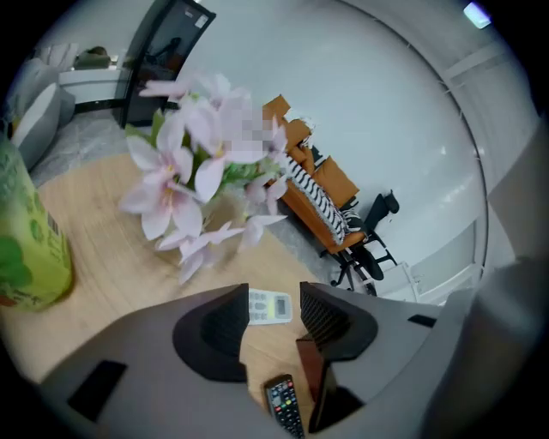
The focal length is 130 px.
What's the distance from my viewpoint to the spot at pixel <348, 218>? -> 1261 mm
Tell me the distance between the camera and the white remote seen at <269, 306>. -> 185 mm
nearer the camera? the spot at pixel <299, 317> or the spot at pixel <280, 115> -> the spot at pixel <299, 317>
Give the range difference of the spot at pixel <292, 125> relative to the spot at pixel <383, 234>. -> -240 mm
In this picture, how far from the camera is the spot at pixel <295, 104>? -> 1200 mm
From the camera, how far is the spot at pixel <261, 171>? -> 144 mm
